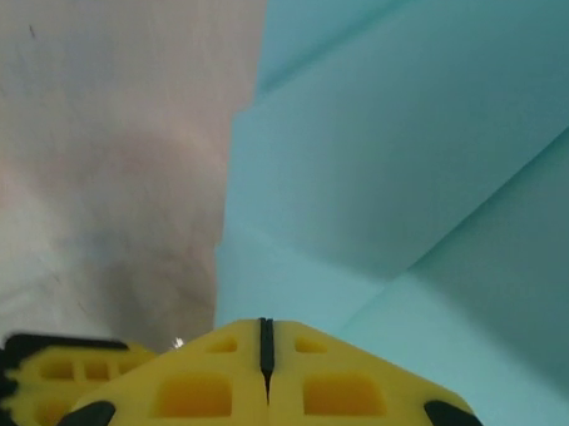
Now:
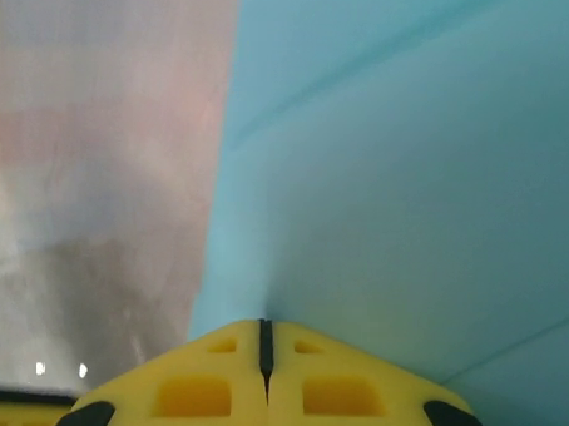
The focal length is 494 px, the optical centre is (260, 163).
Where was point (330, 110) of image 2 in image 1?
[305, 57]
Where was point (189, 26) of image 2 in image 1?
[201, 21]
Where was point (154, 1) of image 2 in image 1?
[172, 8]
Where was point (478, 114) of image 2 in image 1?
[394, 37]
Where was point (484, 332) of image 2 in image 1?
[417, 179]
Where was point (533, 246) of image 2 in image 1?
[435, 111]
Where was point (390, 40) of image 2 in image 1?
[338, 3]
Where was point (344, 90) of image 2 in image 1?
[313, 42]
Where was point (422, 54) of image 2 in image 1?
[358, 7]
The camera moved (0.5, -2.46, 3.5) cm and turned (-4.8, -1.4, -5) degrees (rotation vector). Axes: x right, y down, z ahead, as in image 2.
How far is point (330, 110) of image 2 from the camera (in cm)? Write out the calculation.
Match in image 1: (305, 57)
Lens distortion: small
With the camera's turn undone = (305, 57) rotated by (4.8, 1.4, 5) degrees = (329, 18)
Shift in y = 18 - 110 = -92 px
Pixels from centre = 18 - 163 = -145 px
Depth = (focal length * move down - pixels from centre * move ahead) / shift = (494 * (-2.46) - (-145) * 3.5) / (-92) = (-1215.24 - (-507.5)) / (-92) = -707.74 / (-92) = 7.7 cm
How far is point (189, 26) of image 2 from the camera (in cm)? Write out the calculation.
Match in image 1: (201, 21)
Lens distortion: small
With the camera's turn undone = (201, 21) rotated by (4.8, 1.4, 5) degrees = (226, -29)
Shift in y = -29 - 26 = -55 px
Pixels from centre = -29 - 163 = -192 px
Depth = (focal length * move down - pixels from centre * move ahead) / shift = (494 * (-2.46) - (-192) * 3.5) / (-55) = (-1215.24 - (-672)) / (-55) = -543.24 / (-55) = 9.9 cm
